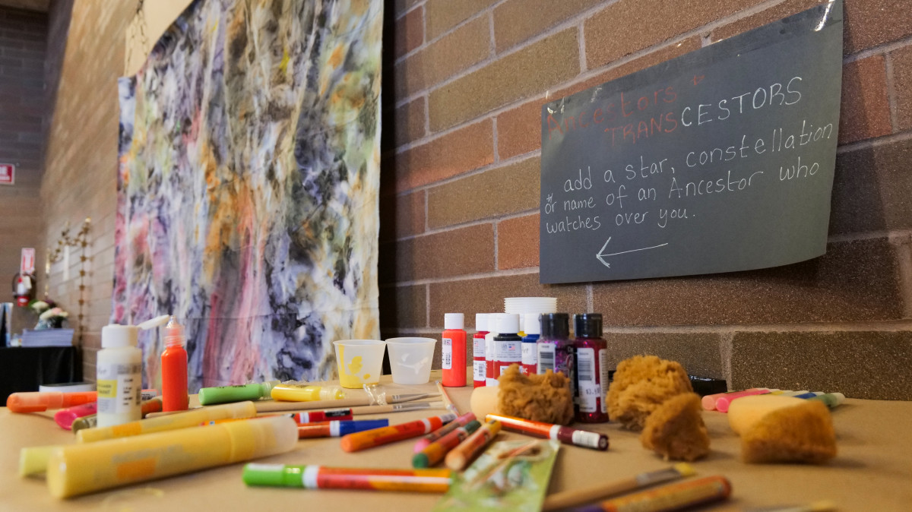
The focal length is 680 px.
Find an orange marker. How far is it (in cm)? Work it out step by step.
Pixel: (393, 433)
Opposite edges: (342, 446), (455, 417)
Apparent size = √((455 - 342)² + (446 - 417)²) = 117 px
Real size ≈ 8.8 cm
Depth = focal length · real size / apparent size = 680 · 8.8 / 117 = 51.1 cm
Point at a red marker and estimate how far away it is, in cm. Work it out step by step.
Pixel: (553, 432)
Opposite edges: (485, 416), (607, 444)
Apparent size = √((607 - 485)² + (444 - 416)²) = 125 px
Real size ≈ 9.4 cm
Depth = focal length · real size / apparent size = 680 · 9.4 / 125 = 51.1 cm
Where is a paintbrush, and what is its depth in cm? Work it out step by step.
Pixel: (334, 403)
Opposite edges: (257, 407), (436, 394)
Apparent size = √((436 - 257)² + (407 - 394)²) = 179 px
Real size ≈ 18.0 cm
Depth = focal length · real size / apparent size = 680 · 18.0 / 179 = 68.4 cm
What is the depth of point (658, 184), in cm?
82.4
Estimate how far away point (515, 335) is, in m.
0.71
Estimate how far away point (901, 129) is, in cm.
65.8
